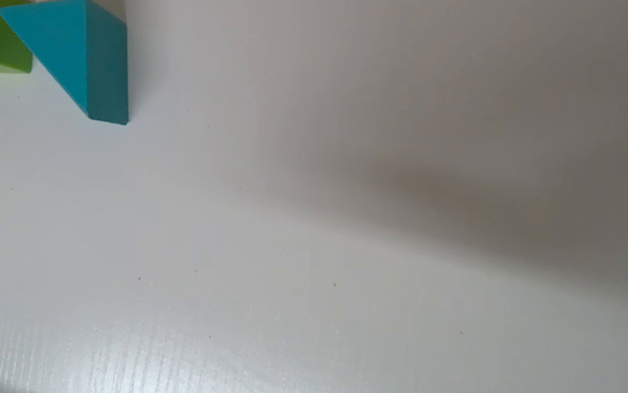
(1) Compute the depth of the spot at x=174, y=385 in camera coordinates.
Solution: 0.181m
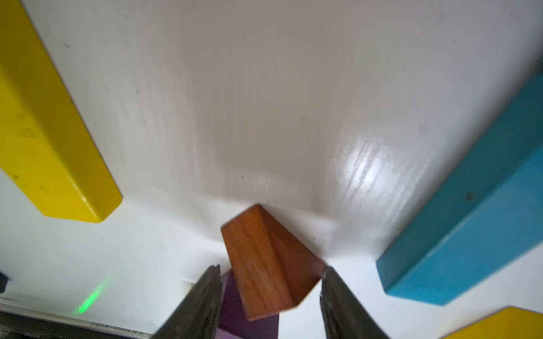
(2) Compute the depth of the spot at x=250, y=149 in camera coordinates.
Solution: 0.072m
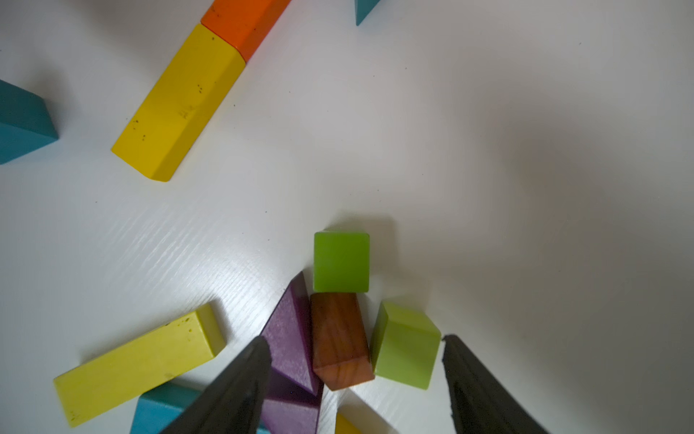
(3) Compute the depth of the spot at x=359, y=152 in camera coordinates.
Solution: 0.164m
